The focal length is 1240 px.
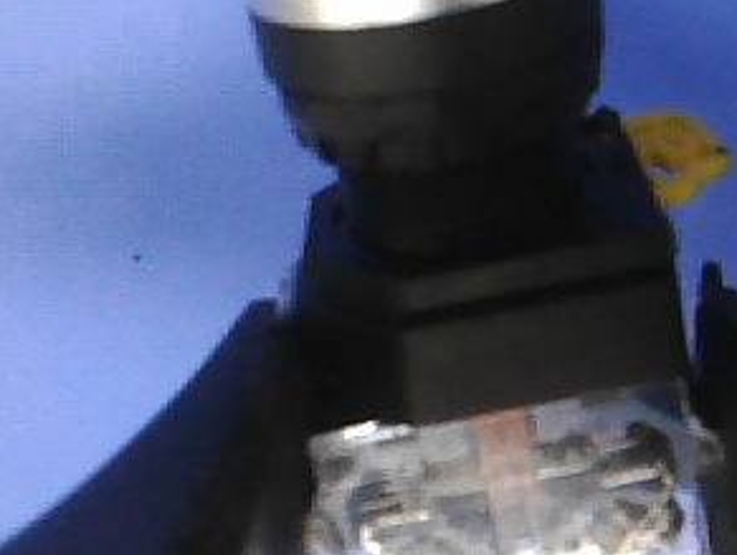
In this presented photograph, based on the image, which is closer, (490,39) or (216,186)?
(490,39)

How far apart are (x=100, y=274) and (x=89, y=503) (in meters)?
0.083

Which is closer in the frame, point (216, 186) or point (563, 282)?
point (563, 282)

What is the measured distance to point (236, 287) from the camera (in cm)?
16.8

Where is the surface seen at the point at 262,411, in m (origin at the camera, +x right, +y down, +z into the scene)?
(-0.008, 0.010, 0.102)

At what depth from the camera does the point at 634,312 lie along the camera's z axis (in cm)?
10.7

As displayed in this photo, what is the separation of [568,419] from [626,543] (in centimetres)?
1.4

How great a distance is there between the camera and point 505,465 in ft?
0.377

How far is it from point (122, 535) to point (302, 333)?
36 millimetres

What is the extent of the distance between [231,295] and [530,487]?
0.065 metres

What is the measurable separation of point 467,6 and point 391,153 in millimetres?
14

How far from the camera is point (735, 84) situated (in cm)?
14.5

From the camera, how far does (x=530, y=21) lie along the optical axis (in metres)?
0.100

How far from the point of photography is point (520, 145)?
0.104 meters

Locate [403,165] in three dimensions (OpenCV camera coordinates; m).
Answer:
(0.003, -0.009, 0.104)

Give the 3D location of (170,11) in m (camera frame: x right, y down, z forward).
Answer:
(-0.024, -0.032, 0.149)

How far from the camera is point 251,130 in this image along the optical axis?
15.6 cm

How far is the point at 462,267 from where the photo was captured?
0.350 ft

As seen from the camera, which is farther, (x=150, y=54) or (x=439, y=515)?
(x=150, y=54)

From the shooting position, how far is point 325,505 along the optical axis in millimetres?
119
